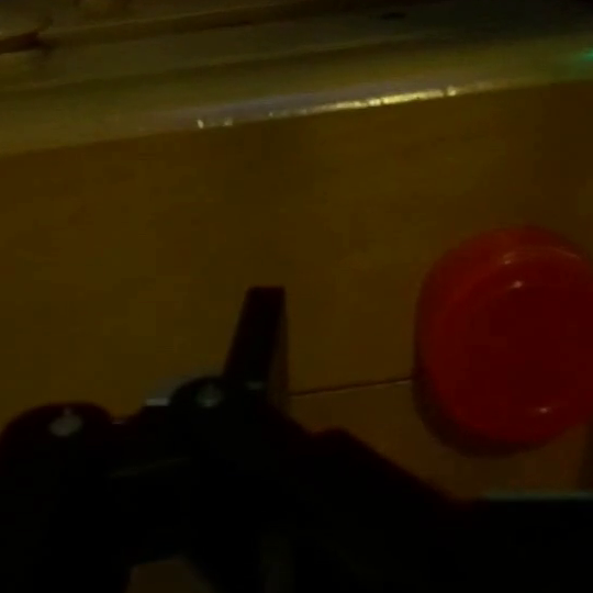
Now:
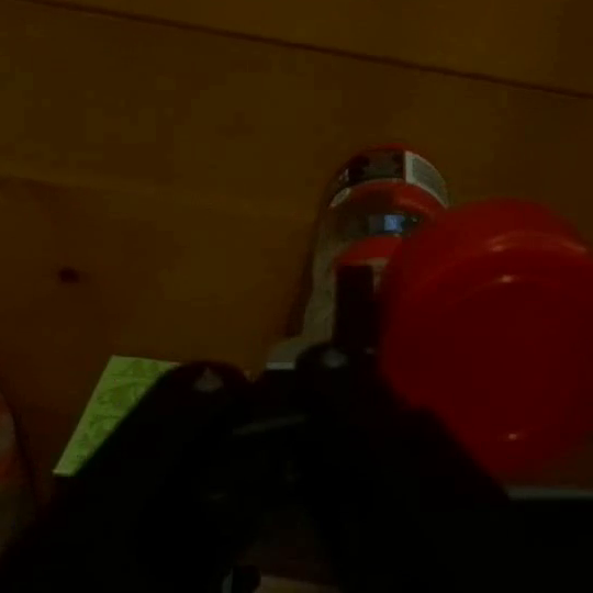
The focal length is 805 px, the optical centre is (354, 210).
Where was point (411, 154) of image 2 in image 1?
hidden
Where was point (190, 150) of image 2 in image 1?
hidden
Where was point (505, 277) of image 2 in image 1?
moved
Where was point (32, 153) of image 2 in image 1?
out of view
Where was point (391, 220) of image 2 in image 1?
out of view
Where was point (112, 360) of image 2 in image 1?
out of view
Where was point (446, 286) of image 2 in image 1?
moved
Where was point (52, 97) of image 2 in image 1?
out of view
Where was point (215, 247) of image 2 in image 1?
out of view
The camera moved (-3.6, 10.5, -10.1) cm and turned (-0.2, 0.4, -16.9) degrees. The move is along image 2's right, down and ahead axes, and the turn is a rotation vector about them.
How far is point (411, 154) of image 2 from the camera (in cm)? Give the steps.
In image 1: hidden, so can't triangulate
Estimated depth ≈ 33.0 cm
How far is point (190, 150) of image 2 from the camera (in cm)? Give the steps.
In image 1: hidden, so can't triangulate
Estimated depth ≈ 34.5 cm
